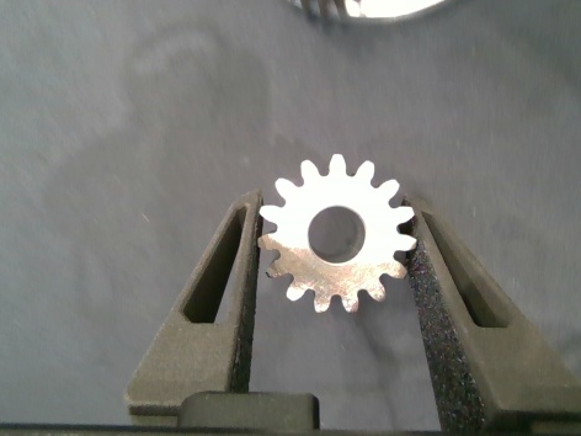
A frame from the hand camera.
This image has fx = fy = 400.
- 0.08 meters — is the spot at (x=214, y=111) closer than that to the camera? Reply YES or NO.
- NO
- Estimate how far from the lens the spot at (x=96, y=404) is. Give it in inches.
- 7.7 inches
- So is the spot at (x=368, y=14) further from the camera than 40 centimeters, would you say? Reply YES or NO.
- NO
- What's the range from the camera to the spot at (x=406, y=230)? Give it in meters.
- 0.110 meters
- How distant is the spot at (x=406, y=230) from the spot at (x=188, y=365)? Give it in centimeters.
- 6.8 centimeters
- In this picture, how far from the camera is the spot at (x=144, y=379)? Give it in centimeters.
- 6.6 centimeters
